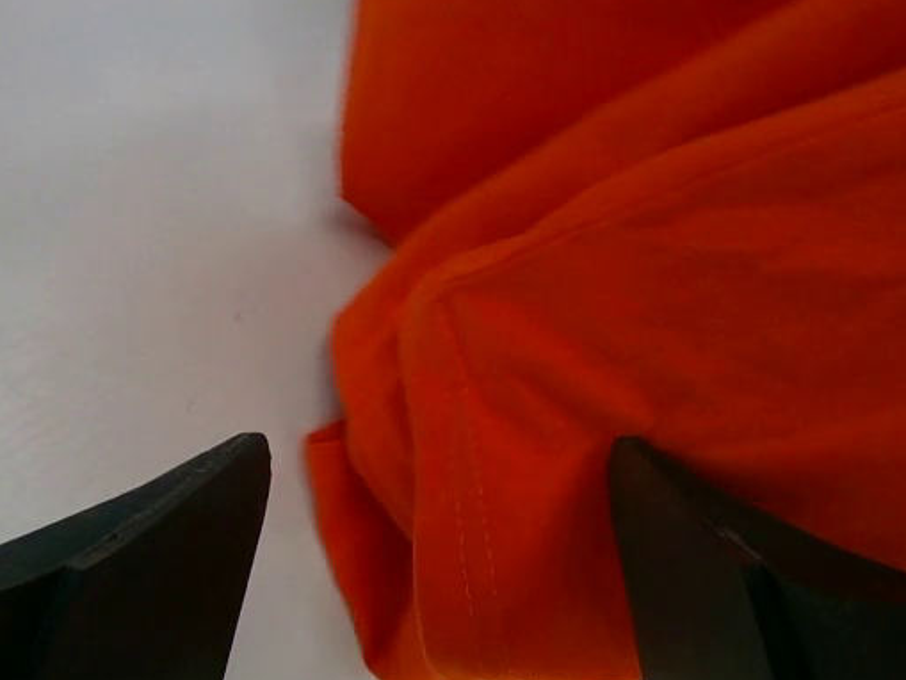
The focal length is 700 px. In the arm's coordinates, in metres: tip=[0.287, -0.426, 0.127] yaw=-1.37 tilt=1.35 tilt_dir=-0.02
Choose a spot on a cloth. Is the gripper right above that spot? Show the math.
Cloth: pixel (700, 186)
Spot straight below the gripper: (435, 449)
Gap right in the picture ~ -0.003 m
Gap up in the picture ~ 0.031 m
Picture right, in the arm's axes = (cos(yaw), sin(yaw)) = (cos(-1.37), sin(-1.37)) = (0.199, -0.980)
Picture up, in the arm's axes = (-sin(yaw), cos(yaw)) = (0.980, 0.199)
Move = gap right * picture right + gap up * picture up = -0.003 * (0.199, -0.980) + 0.031 * (0.980, 0.199) = (0.030, 0.009) m
Target = tip + move = (0.287, -0.426) + (0.030, 0.009) = (0.317, -0.417) m
Distance to move = sqrt(0.030**2 + 0.009**2) = 0.031 m
Lined up (within 0.02 m)? 0.031 >= 0.02, so no
